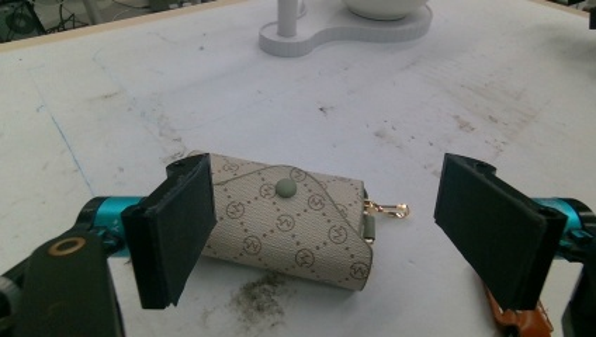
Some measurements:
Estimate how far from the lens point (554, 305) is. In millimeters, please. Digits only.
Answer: 152
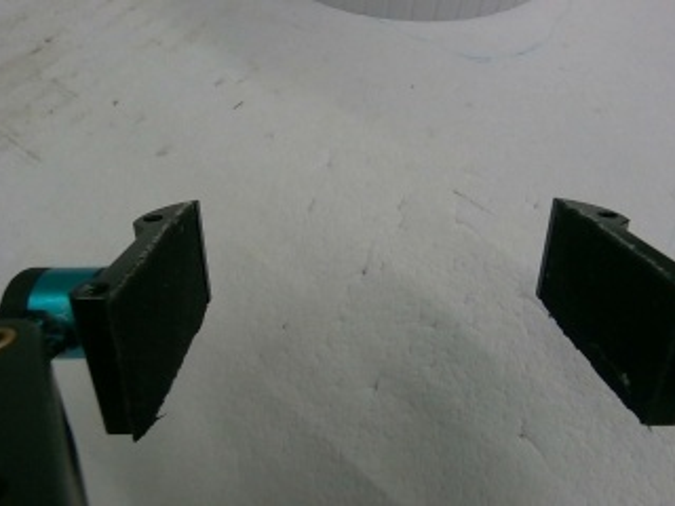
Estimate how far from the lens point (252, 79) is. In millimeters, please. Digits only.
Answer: 173
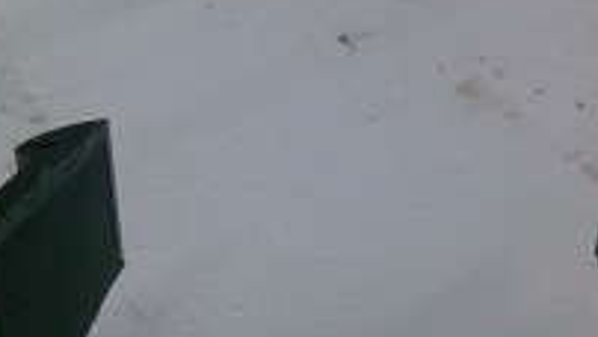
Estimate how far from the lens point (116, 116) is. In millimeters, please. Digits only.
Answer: 218
